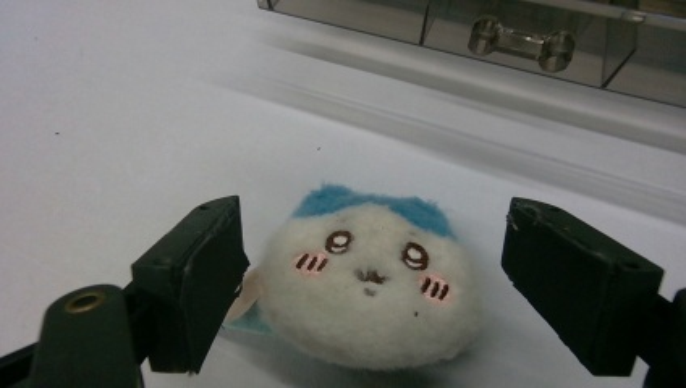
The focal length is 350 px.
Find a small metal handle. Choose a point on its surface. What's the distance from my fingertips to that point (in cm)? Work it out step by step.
Where the fingertips would meet: pixel (370, 214), depth: about 11.2 cm
Small metal handle: pixel (549, 49), depth: about 12.4 cm
Ahead = object depth - fingertip depth = 12.4 - 11.2 = 1.2 cm
Right of the fingertips: about 6.4 cm
Down from the fingertips: about -5.8 cm
Total distance = sqrt(ahead^2 + right^2 + down^2) = sqrt(1.2^2 + 6.4^2 + (-5.8)^2) = 8.7 cm
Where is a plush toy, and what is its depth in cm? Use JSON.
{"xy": [361, 283], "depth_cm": 9.0}
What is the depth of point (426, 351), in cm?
8.9
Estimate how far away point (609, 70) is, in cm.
12.4
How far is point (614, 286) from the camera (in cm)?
6.3
